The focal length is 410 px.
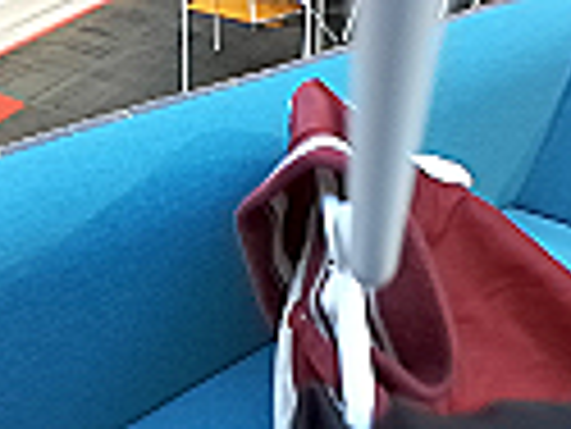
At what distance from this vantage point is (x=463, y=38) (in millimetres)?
521

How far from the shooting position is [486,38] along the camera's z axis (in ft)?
1.778

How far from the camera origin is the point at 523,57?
585 mm

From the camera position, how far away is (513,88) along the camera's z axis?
1.952 ft

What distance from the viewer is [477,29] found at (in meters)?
0.533

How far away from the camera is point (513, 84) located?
0.591 metres

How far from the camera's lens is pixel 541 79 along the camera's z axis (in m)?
0.626
